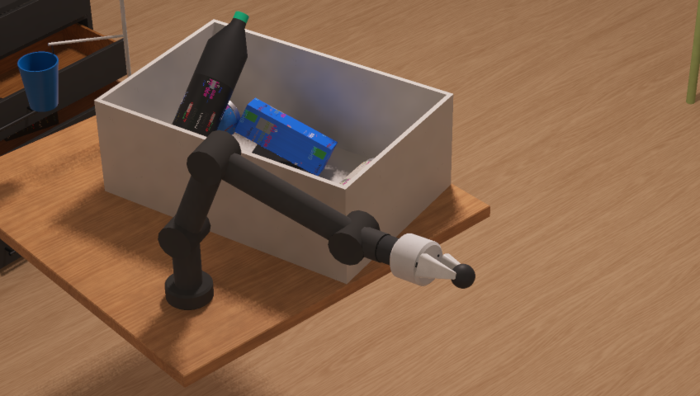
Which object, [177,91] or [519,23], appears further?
[519,23]

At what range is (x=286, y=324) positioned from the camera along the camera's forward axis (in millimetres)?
3051

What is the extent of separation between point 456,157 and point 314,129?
60.09 inches

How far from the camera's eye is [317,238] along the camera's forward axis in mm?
3111

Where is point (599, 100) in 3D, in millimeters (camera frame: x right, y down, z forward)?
(790, -310, 5166)

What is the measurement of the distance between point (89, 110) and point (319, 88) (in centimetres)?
114.7

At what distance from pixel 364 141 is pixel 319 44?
2.056 metres

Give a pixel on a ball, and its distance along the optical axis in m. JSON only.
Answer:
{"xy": [463, 275], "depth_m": 2.770}

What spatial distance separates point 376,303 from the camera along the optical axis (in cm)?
433.0

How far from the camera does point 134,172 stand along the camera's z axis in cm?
331.4

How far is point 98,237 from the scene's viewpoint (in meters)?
3.264

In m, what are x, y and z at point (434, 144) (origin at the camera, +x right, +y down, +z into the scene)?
(0.170, -0.107, 3.276)

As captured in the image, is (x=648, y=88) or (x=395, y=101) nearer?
(x=395, y=101)

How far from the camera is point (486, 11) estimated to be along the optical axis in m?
5.663

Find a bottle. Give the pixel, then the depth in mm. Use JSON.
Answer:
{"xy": [214, 78], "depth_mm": 3265}

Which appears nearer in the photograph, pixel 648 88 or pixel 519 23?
pixel 648 88

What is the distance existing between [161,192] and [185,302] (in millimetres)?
331

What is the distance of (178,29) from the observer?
18.311ft

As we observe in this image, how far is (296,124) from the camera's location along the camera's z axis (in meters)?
3.405
